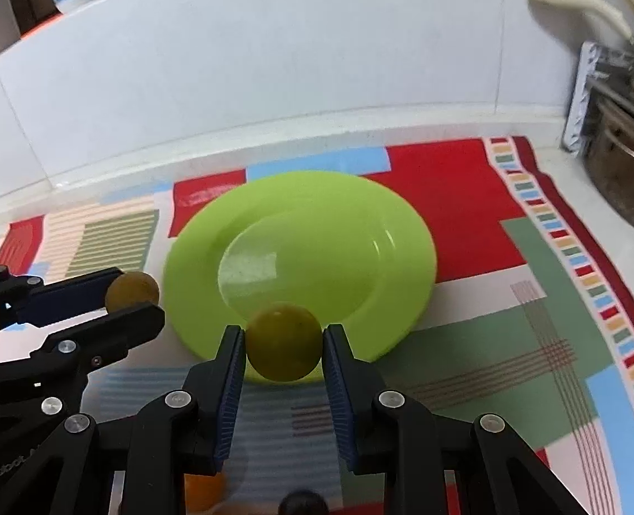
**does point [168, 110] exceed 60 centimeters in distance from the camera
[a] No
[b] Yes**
a

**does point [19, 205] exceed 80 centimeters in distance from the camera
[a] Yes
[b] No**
b

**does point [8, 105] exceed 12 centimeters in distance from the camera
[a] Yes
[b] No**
a

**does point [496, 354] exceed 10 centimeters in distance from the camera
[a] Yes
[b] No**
a

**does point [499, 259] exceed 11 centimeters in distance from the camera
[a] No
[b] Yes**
b

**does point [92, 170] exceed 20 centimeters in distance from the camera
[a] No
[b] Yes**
b

